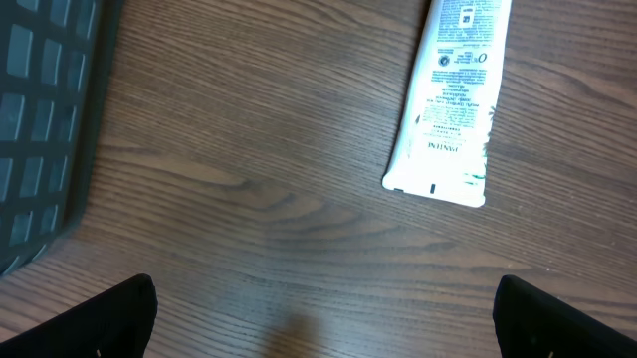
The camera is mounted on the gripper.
**Point x=61, y=65 and point x=250, y=335: which is further from the camera?**
In terms of distance to the camera, between point x=61, y=65 and point x=250, y=335 the larger belongs to point x=250, y=335.

**From this vantage point, how far off is point x=370, y=267 (centimeters)?**
The camera sees point x=370, y=267 at a depth of 27.4 centimetres.

**Point x=521, y=62 — depth (centimeters)?**
Along the camera's viewing axis, point x=521, y=62 is 25.9 centimetres out.

**What's the z-distance of point x=468, y=163 from the camera (centimeters)?**
The camera depth at point x=468, y=163 is 23.1 centimetres.

**Give me the depth of point x=164, y=188. I need it in centimeters.**
From the viewpoint of this photo, point x=164, y=188 is 27.4 centimetres away.

